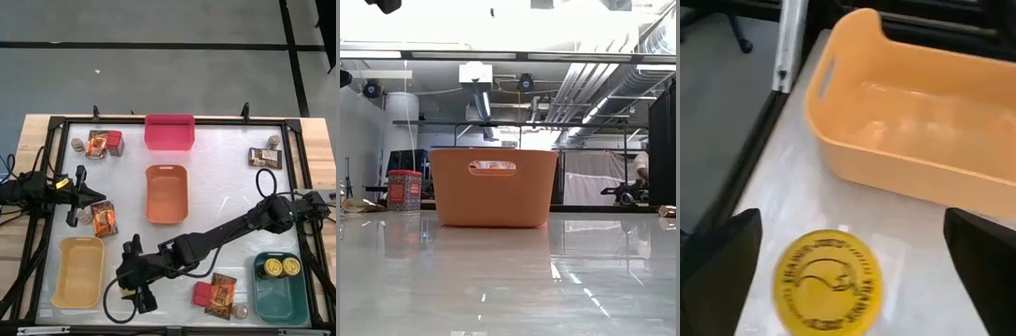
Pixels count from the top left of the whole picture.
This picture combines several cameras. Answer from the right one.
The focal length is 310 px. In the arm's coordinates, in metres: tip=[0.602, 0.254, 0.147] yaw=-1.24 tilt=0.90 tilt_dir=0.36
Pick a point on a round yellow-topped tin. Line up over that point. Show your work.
Round yellow-topped tin: at (827, 281)
Spot straight below the gripper: (854, 247)
Error right in the picture ≈ -0.012 m
Error up in the picture ≈ -0.015 m
Picture right, in the arm's axes = (cos(yaw), sin(yaw)) = (cos(-1.24), sin(-1.24)) = (0.325, -0.946)
Picture up, in the arm's axes = (-sin(yaw), cos(yaw)) = (0.946, 0.325)
Move = error right · picture right + error up · picture up = -0.012 · (0.325, -0.946) + (-0.015) · (0.946, 0.325) = (-0.018, 0.006) m
Target = tip + move = (0.602, 0.254) + (-0.018, 0.006) = (0.584, 0.260) m
Distance to move = √((-0.018)² + 0.006²) = 0.019 m
Lined up before the move (within 0.02 m)? 0.019 < 0.02, so yes
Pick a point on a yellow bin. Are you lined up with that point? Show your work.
Yellow bin: at (952, 121)
Spot straight below the gripper: (854, 247)
Error right in the picture ≈ 0.106 m
Error up in the picture ≈ 0.152 m
Picture right, in the arm's axes = (cos(yaw), sin(yaw)) = (cos(-1.24), sin(-1.24)) = (0.325, -0.946)
Picture up, in the arm's axes = (-sin(yaw), cos(yaw)) = (0.946, 0.325)
Move = error right · picture right + error up · picture up = 0.106 · (0.325, -0.946) + 0.152 · (0.946, 0.325) = (0.178, -0.051) m
Target = tip + move = (0.602, 0.254) + (0.178, -0.051) = (0.780, 0.203) m
Distance to move = √(0.178² + (-0.051)²) = 0.185 m
Lined up (within 0.02 m)? 0.185 ≥ 0.02, so no
